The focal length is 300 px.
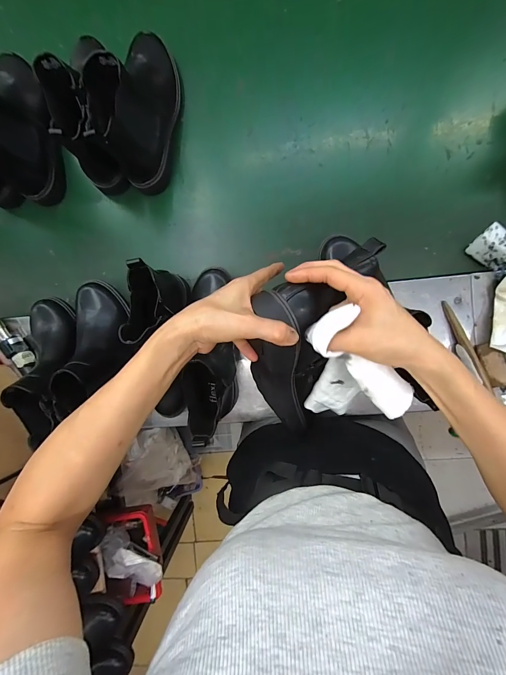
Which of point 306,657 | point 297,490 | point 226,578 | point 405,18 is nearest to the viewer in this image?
point 306,657

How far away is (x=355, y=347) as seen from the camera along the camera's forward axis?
0.896ft

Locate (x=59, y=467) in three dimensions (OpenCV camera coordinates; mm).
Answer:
(-159, 107, 247)

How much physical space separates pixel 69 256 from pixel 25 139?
20.4cm

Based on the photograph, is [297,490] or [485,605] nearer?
[485,605]

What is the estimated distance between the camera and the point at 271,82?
54.5cm

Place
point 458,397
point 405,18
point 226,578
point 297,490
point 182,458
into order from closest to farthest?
point 226,578, point 458,397, point 297,490, point 405,18, point 182,458

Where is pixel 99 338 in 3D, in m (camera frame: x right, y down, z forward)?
(-0.263, 0.001, 0.514)

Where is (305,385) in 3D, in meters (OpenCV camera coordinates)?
(0.066, 0.061, 0.377)

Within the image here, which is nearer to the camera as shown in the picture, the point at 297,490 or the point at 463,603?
the point at 463,603

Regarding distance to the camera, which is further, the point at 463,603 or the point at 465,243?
the point at 465,243

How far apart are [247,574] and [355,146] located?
0.65 m

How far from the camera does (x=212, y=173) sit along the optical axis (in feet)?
1.90

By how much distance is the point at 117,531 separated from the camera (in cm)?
69.4

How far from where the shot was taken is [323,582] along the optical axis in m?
0.18

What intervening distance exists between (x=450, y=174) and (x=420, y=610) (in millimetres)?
642

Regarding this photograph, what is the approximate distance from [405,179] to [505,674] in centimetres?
61.0

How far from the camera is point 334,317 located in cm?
27.5

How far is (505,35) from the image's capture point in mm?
555

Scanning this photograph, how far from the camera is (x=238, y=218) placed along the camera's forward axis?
59.4cm

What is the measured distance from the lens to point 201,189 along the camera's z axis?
585 mm

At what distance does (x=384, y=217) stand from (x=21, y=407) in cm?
66.4

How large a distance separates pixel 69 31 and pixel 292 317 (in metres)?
0.78
